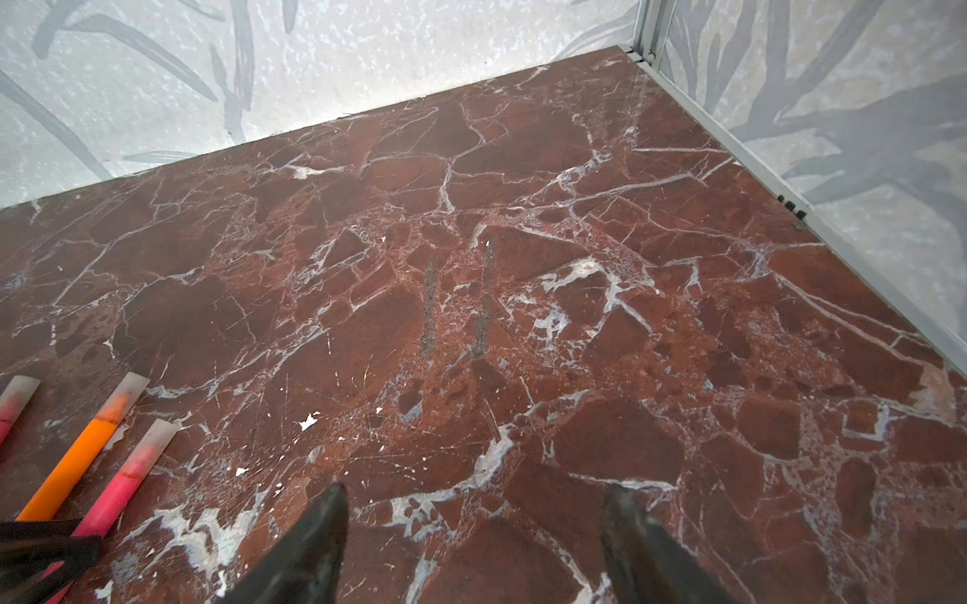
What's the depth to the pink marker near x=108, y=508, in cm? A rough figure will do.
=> 22 cm
